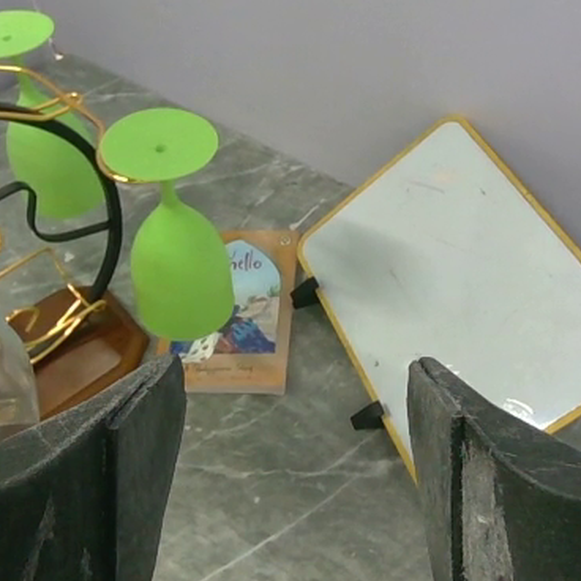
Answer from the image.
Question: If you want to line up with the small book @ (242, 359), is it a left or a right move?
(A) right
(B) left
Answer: B

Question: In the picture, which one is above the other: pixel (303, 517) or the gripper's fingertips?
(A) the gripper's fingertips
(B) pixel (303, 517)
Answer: A

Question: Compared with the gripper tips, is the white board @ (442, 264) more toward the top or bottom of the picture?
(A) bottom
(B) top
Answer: B

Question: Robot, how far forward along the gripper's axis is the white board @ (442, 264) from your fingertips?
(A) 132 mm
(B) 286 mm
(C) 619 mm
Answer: B

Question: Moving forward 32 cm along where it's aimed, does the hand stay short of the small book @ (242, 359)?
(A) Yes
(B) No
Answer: B

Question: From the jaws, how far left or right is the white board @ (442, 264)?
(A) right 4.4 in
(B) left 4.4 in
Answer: A

